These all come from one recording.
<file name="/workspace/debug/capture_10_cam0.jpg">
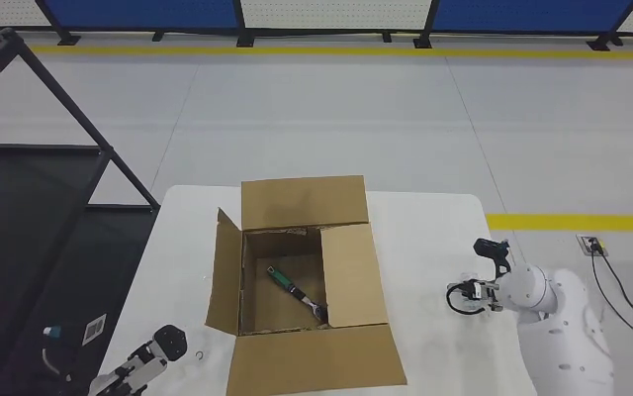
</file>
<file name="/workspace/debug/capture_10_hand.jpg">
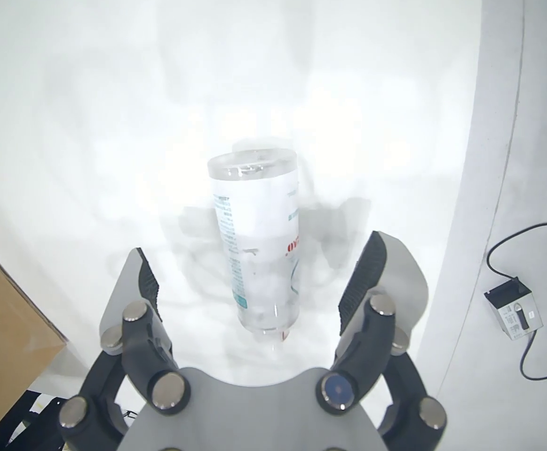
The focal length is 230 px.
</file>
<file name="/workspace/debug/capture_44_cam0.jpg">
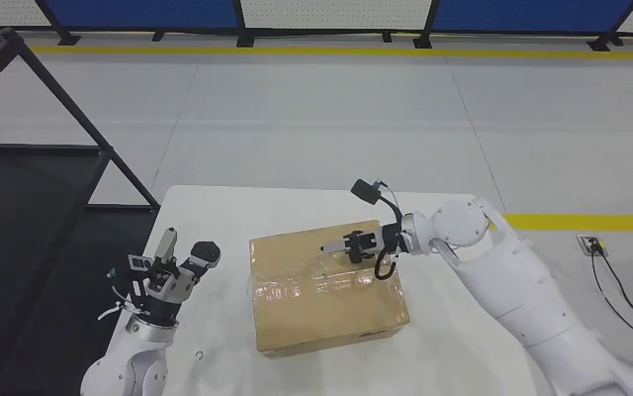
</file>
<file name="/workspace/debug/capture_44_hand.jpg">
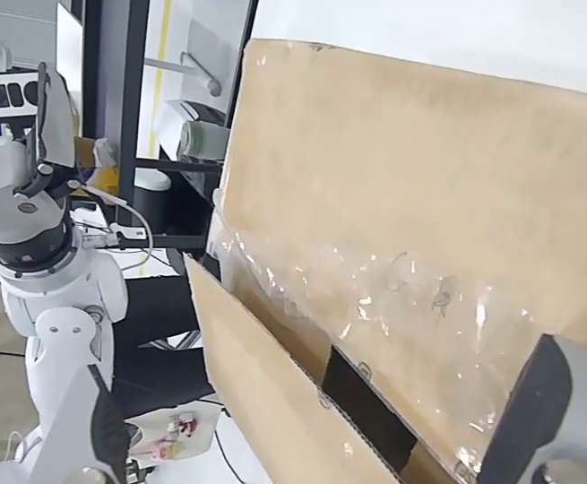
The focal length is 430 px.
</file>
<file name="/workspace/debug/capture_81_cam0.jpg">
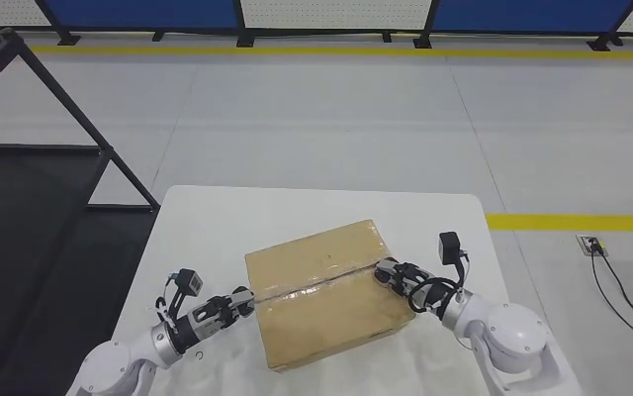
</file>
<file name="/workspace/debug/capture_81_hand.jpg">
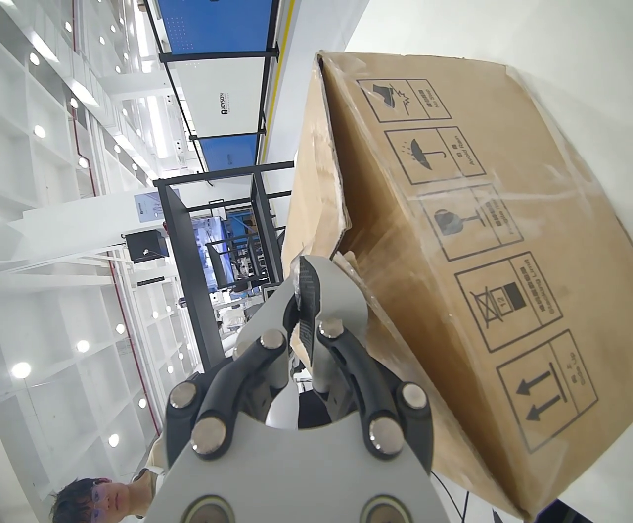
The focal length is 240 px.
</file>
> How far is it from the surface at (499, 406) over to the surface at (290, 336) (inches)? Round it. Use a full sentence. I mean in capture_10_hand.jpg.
The direct distance between the surface at (499, 406) and the surface at (290, 336) works out to 80 in.
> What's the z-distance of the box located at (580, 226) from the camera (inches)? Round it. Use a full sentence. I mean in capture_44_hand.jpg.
The z-distance from the camera to the box located at (580, 226) is 4 in.
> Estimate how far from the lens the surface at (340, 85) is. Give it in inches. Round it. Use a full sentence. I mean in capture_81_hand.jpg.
In camera coordinates, the surface at (340, 85) has a depth of 5 in.
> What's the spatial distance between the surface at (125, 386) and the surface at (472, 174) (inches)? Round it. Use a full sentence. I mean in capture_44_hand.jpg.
The 3D distance between the surface at (125, 386) and the surface at (472, 174) comes to 36 in.
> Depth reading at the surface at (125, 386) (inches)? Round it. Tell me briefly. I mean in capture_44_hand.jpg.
The depth of the surface at (125, 386) is 35 in.
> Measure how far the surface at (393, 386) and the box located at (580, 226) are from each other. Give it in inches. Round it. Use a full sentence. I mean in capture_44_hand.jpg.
The actual distance between the surface at (393, 386) and the box located at (580, 226) is close to 4 in.
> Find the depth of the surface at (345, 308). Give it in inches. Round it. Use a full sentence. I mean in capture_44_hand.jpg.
The estimated depth of the surface at (345, 308) from the camera is 8 in.
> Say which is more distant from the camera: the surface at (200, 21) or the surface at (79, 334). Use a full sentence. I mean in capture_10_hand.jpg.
Of the surface at (200, 21) and the surface at (79, 334), the one sitting further away is the surface at (79, 334).
